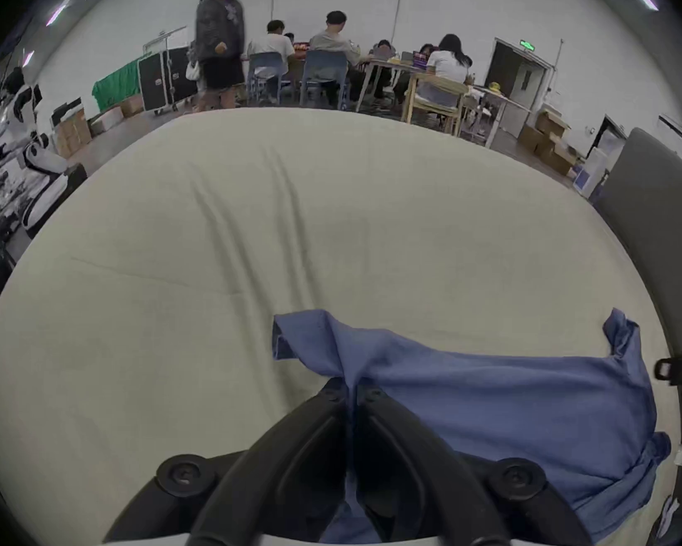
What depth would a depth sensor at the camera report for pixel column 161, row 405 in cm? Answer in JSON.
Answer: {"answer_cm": 14.2}
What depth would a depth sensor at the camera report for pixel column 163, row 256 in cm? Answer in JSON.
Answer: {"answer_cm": 24.1}
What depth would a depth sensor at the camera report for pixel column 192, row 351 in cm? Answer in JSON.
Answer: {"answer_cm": 17.7}
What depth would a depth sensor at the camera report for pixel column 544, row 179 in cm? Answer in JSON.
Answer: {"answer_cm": 61.6}
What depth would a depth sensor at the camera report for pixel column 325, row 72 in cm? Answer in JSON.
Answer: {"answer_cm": 192.4}
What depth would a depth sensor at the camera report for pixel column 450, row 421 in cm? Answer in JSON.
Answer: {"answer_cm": 13.5}
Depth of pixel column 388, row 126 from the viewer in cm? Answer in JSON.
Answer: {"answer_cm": 63.3}
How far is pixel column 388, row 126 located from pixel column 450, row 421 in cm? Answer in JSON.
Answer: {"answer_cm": 75.2}
